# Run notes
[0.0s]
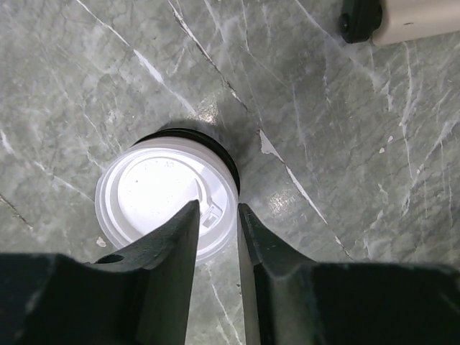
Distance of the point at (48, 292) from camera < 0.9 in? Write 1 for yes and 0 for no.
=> 0
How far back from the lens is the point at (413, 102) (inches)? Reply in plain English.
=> Maybe 8.3 in.
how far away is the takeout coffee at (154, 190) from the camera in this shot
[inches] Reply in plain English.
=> Estimated at 7.5 in.
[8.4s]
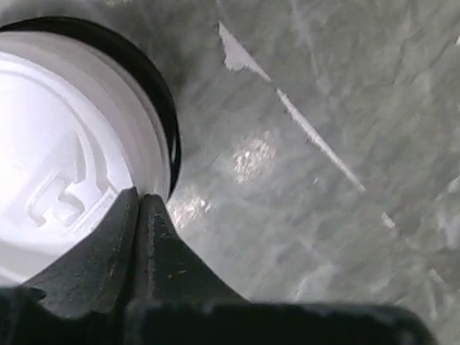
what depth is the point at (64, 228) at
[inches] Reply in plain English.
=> 6.6 in or so.
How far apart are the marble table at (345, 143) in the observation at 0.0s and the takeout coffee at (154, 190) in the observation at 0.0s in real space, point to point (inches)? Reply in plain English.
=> My estimate is 5.9 in.
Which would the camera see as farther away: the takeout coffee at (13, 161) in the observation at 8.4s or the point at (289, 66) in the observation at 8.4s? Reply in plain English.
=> The point at (289, 66) in the observation at 8.4s, by depth.
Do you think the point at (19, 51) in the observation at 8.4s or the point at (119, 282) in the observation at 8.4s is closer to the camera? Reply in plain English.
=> It looks like the point at (119, 282) in the observation at 8.4s is nearer.
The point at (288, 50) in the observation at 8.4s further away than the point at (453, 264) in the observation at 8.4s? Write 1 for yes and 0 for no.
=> 0
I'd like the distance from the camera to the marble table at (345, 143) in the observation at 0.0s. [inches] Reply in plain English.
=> 8.8 in, roughly.
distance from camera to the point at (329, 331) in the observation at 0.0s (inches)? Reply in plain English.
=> The camera is 1.2 in from the point at (329, 331) in the observation at 0.0s.
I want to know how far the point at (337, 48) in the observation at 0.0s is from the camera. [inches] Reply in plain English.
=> I'd say 8.0 in.
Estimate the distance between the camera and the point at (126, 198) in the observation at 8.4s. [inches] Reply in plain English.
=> Close to 5.2 in.
